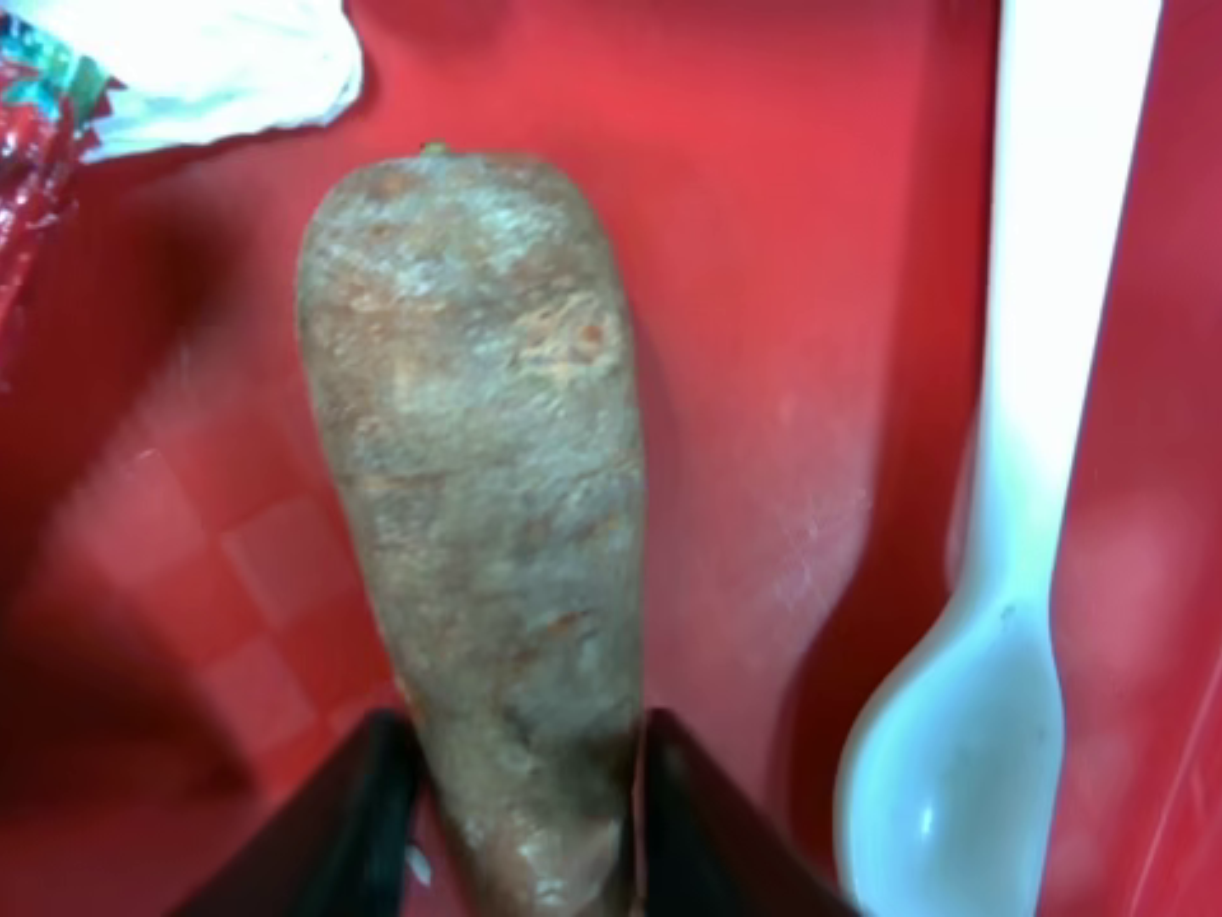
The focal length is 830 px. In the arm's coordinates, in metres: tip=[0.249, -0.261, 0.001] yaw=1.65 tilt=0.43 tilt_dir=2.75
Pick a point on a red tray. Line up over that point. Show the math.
Red tray: pixel (128, 663)
Going straight down, the gripper lands at: (521, 753)
Offset right in the image ≈ -0.044 m
Offset up in the image ≈ 0.010 m
Image right, in the arm's axes = (cos(yaw), sin(yaw)) = (cos(1.65), sin(1.65)) = (-0.079, 0.997)
Image up, in the arm's axes = (-sin(yaw), cos(yaw)) = (-0.997, -0.079)
Move = offset right × image right + offset up × image up = -0.044 × (-0.079, 0.997) + 0.010 × (-0.997, -0.079) = (-0.006, -0.045) m
New position = tip + move = (0.249, -0.261) + (-0.006, -0.045) = (0.243, -0.306) m
Length of the move = √((-0.006)² + (-0.045)²) = 0.045 m
Lined up before moving (within 0.02 m)? 0.045 ≥ 0.02, so no
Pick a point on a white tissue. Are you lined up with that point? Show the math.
White tissue: pixel (230, 67)
Going straight down, the gripper lands at: (521, 753)
Offset right in the image ≈ -0.031 m
Offset up in the image ≈ 0.076 m
Image right, in the arm's axes = (cos(yaw), sin(yaw)) = (cos(1.65), sin(1.65)) = (-0.079, 0.997)
Image up, in the arm's axes = (-sin(yaw), cos(yaw)) = (-0.997, -0.079)
Move = offset right × image right + offset up × image up = -0.031 × (-0.079, 0.997) + 0.076 × (-0.997, -0.079) = (-0.073, -0.037) m
New position = tip + move = (0.249, -0.261) + (-0.073, -0.037) = (0.176, -0.298) m
Length of the move = √((-0.073)² + (-0.037)²) = 0.082 m
Lined up (within 0.02 m)? 0.082 ≥ 0.02, so no
